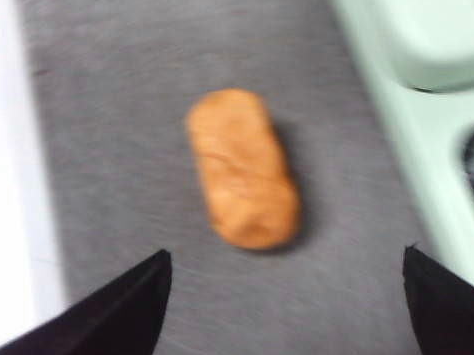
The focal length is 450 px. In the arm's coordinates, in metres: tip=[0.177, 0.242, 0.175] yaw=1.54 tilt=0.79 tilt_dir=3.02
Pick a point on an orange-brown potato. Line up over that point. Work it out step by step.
Orange-brown potato: at (251, 196)
Spot straight below the gripper: (259, 311)
Offset right in the picture ~ -0.009 m
Offset up in the picture ~ 0.055 m
Picture right, in the arm's axes = (cos(yaw), sin(yaw)) = (cos(1.54), sin(1.54)) = (0.031, 1.000)
Picture up, in the arm's axes = (-sin(yaw), cos(yaw)) = (-1.000, 0.031)
Move = offset right * picture right + offset up * picture up = -0.009 * (0.031, 1.000) + 0.055 * (-1.000, 0.031) = (-0.055, -0.007) m
Goal = tip + move = (0.177, 0.242) + (-0.055, -0.007) = (0.122, 0.235) m
Length of the move = sqrt((-0.055)**2 + (-0.007)**2) = 0.055 m
Lined up before moving (within 0.02 m)? 0.055 >= 0.02, so no
